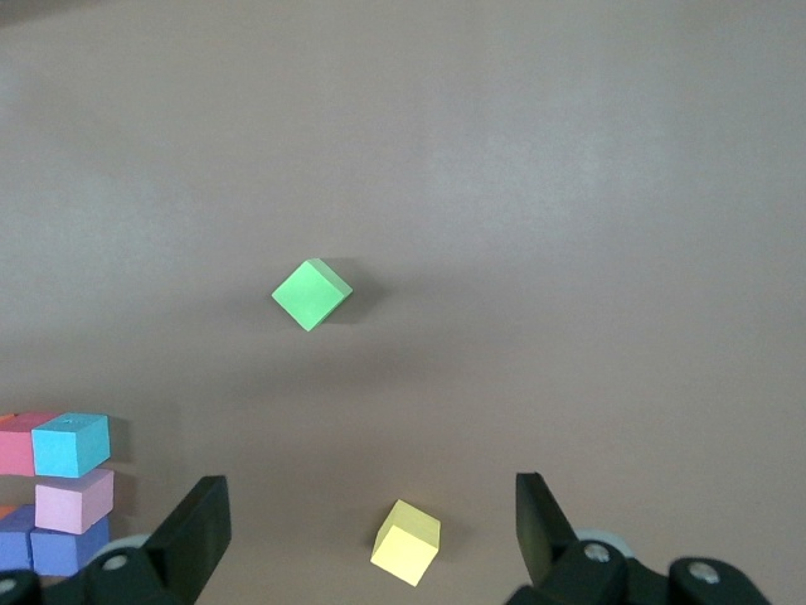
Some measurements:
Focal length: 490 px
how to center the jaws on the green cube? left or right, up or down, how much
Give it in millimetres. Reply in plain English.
90 millimetres to the left and 27 millimetres up, roughly.
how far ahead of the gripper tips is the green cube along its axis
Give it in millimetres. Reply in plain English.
About 385 millimetres along the axis.
